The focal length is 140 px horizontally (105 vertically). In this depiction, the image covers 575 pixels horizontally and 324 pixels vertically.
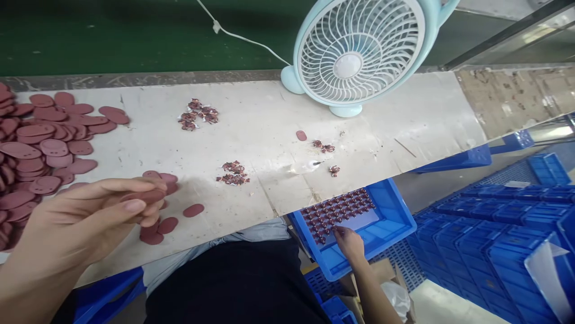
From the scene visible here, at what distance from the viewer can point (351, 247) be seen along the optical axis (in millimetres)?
449

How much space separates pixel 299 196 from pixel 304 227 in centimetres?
20.2

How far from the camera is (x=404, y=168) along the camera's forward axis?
416 millimetres

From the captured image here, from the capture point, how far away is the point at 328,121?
36.7 cm

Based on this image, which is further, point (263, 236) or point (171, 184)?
point (263, 236)

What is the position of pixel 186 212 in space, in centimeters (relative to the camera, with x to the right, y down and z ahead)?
(-17.9, 11.4, 25.9)

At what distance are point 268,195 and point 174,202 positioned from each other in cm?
17.3

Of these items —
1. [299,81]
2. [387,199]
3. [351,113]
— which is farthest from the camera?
[387,199]

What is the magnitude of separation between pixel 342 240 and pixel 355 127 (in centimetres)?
48.5

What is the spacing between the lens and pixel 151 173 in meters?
0.252

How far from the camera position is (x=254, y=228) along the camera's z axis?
1.271 ft

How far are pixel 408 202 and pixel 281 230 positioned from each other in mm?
1805

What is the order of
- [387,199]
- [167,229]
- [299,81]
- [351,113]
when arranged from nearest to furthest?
[167,229] < [299,81] < [351,113] < [387,199]

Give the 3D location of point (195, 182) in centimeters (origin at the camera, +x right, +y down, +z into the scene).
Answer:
(-16.8, 4.4, 26.8)

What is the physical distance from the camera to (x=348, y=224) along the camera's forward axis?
584 millimetres

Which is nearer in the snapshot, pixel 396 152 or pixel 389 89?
pixel 389 89

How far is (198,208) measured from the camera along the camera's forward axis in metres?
0.263

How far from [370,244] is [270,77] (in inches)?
31.12

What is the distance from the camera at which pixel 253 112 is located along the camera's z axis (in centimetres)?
31.9

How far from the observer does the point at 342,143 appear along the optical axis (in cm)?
36.8

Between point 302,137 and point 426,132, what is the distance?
0.452 metres

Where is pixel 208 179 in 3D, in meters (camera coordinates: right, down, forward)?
(-0.145, 0.036, 0.273)

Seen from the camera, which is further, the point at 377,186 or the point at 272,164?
the point at 377,186
